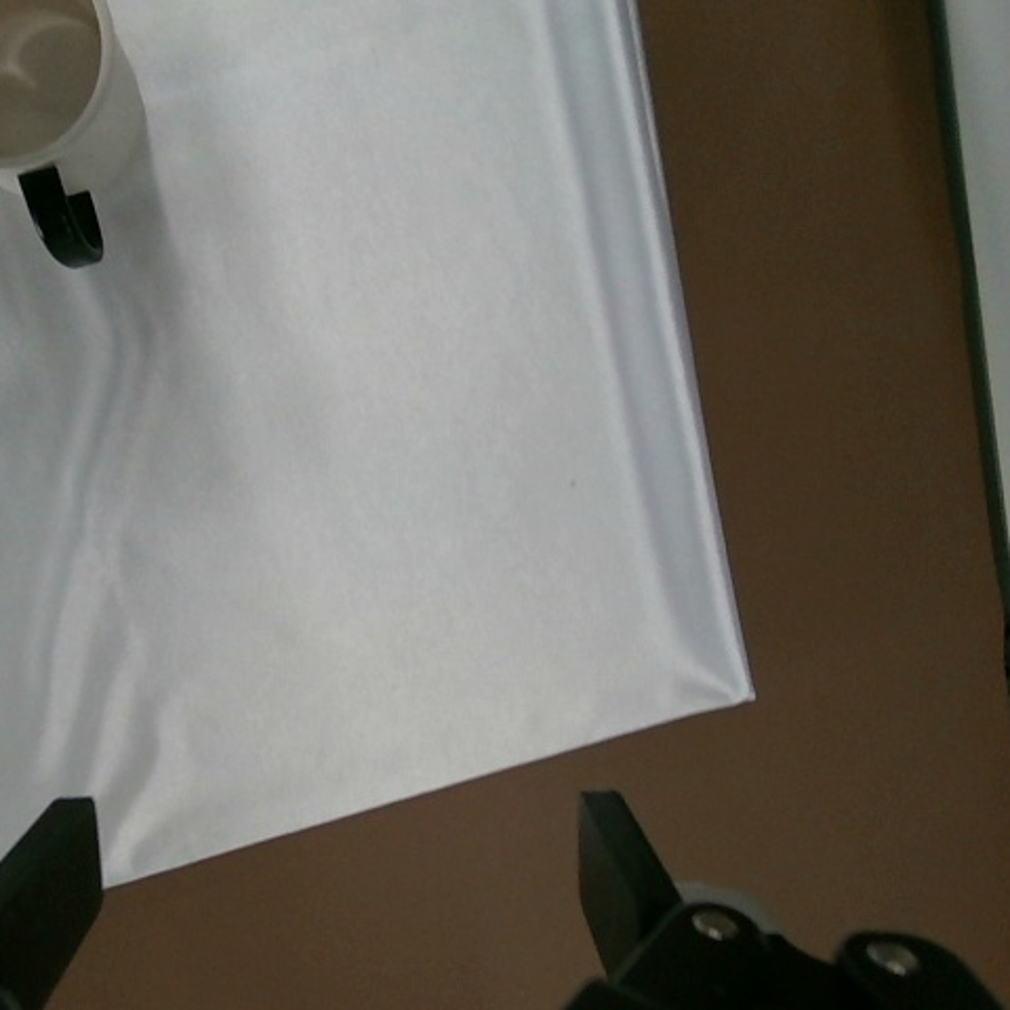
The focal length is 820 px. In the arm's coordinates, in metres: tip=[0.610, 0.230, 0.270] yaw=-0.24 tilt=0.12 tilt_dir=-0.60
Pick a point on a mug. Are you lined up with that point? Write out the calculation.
Mug: at (17, 89)
Spot straight below the gripper: (312, 541)
Offset right in the picture ≈ -0.132 m
Offset up in the picture ≈ 0.224 m
Picture right, in the arm's axes = (cos(yaw), sin(yaw)) = (cos(-0.24), sin(-0.24)) = (0.971, -0.238)
Picture up, in the arm's axes = (-sin(yaw), cos(yaw)) = (0.238, 0.971)
Move = offset right · picture right + offset up · picture up = -0.132 · (0.971, -0.238) + 0.224 · (0.238, 0.971) = (-0.075, 0.249) m
New position = tip + move = (0.610, 0.230) + (-0.075, 0.249) = (0.535, 0.479) m
Length of the move = √((-0.075)² + 0.249²) = 0.260 m
Lined up (within 0.02 m)? 0.260 ≥ 0.02, so no
